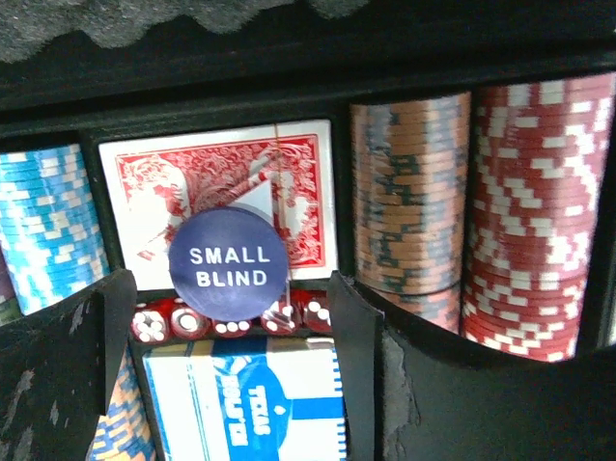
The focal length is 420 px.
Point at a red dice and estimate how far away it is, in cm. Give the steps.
Position in the image: (187, 321)
Edge pixels: (171, 312), (204, 336)
Apparent size = sqrt((204 - 171)**2 + (336 - 312)**2) = 41 px
Physical size ~ 1.8 cm
Depth = focal length * physical size / apparent size = 420 * 1.8 / 41 = 18.4 cm
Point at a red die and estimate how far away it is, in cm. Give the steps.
Position in the image: (281, 316)
Edge pixels: (269, 332), (294, 307)
Apparent size = sqrt((294 - 269)**2 + (332 - 307)**2) = 35 px
Physical size ~ 1.6 cm
Depth = focal length * physical size / apparent size = 420 * 1.6 / 35 = 19.2 cm
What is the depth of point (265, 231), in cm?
15.8
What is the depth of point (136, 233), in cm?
17.6
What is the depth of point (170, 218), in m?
0.172
